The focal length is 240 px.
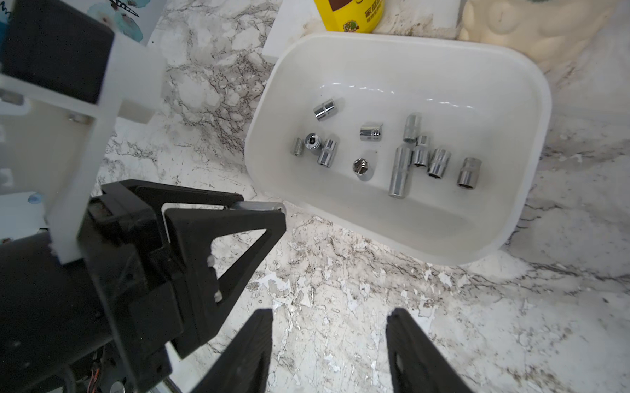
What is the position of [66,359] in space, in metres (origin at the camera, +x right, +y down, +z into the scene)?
(-0.096, 0.059, 0.097)

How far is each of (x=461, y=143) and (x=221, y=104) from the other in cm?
33.6

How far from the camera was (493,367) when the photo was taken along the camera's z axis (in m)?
0.196

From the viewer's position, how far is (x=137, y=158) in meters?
0.435

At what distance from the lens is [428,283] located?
0.224 meters

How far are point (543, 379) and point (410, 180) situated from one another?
0.585ft

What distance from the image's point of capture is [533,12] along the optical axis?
148mm

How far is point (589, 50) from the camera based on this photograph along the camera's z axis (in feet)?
0.626

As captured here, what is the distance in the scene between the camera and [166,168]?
400 mm

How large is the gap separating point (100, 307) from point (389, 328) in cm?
11.5

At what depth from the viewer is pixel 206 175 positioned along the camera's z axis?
0.360 meters

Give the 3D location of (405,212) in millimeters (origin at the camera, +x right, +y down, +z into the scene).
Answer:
(92, 15, 239)

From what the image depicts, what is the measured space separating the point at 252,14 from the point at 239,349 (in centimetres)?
45.4

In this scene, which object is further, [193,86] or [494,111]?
[193,86]

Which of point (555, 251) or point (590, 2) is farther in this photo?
point (555, 251)

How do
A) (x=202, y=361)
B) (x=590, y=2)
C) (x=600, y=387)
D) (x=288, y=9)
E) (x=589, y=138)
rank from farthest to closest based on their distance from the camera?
(x=288, y=9)
(x=202, y=361)
(x=589, y=138)
(x=600, y=387)
(x=590, y=2)

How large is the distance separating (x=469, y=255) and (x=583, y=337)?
119mm

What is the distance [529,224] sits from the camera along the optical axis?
0.201m

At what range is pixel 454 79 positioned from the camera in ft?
0.690

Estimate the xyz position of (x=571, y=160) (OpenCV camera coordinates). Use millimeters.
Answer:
(221, -29, 196)

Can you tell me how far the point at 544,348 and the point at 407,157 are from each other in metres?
0.181

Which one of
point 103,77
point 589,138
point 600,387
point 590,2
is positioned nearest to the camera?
point 103,77

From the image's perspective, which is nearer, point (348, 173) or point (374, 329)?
point (374, 329)
